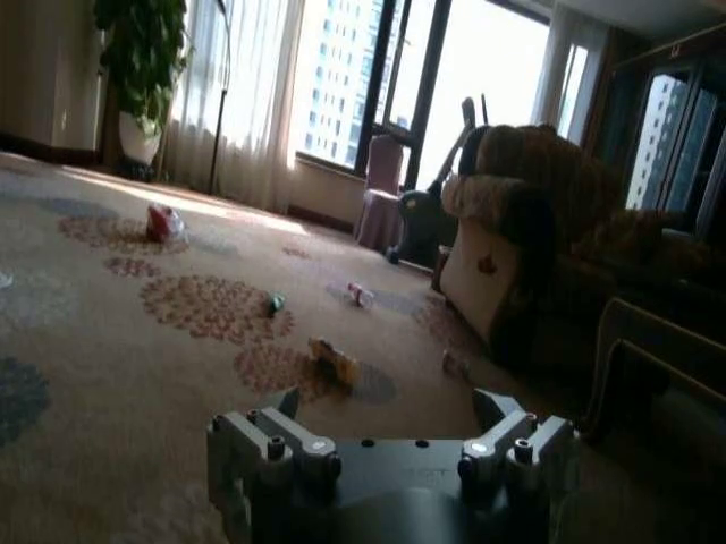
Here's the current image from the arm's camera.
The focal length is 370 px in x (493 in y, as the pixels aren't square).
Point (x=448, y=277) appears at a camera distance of 242 cm.
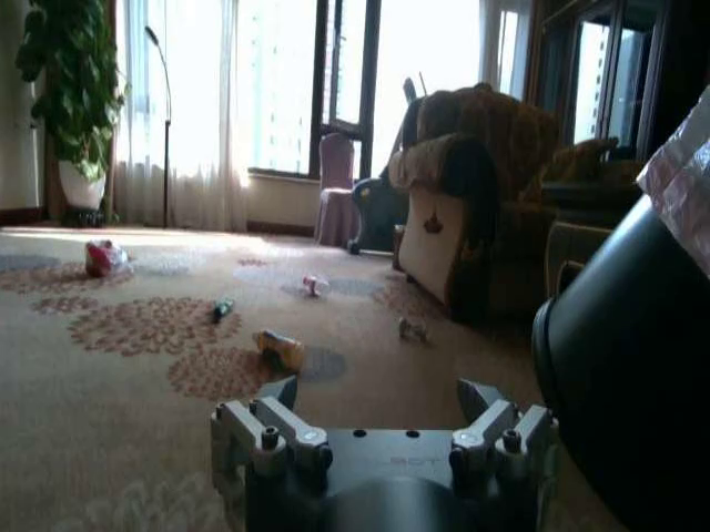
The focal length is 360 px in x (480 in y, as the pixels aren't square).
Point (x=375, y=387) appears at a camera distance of 105 cm.
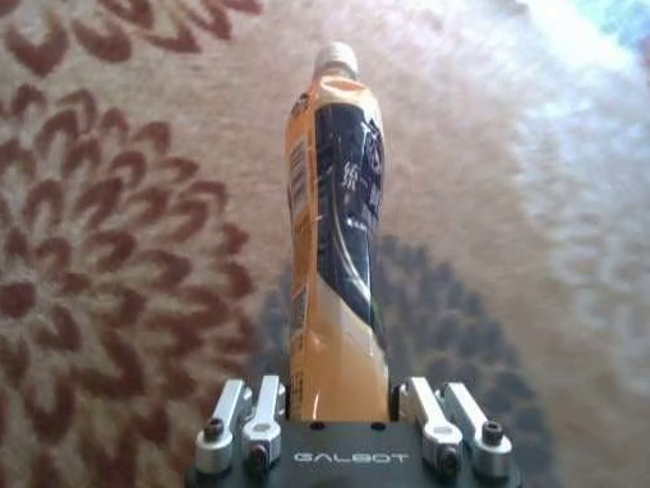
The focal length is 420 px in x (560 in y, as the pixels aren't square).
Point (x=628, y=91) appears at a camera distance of 70 cm.
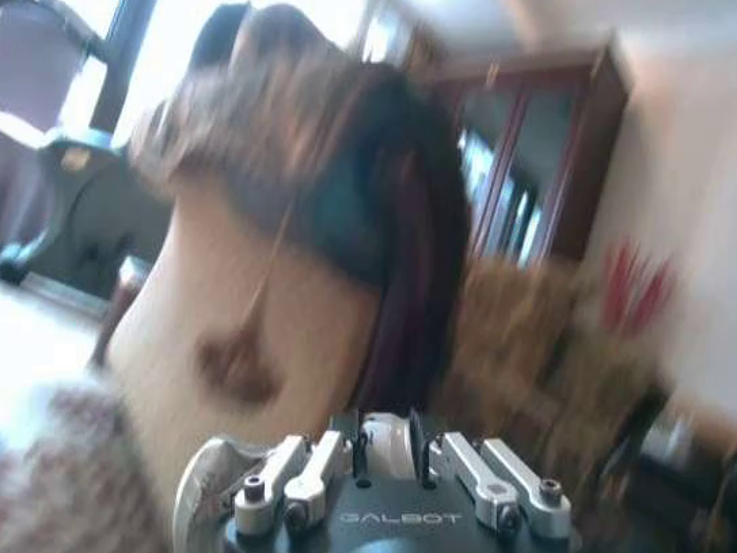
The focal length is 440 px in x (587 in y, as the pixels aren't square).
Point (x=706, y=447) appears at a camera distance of 137 cm.
